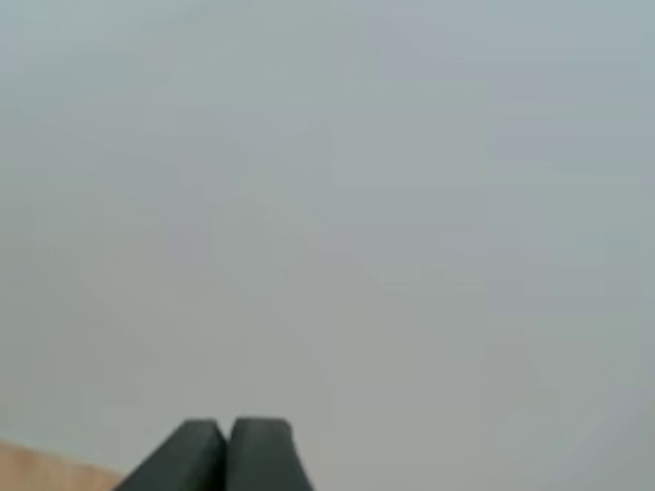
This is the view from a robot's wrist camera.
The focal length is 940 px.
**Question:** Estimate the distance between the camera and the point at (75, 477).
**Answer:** 49.6 cm

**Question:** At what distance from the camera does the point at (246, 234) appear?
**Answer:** 47.6 cm

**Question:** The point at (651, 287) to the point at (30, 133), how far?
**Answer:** 32.5 cm

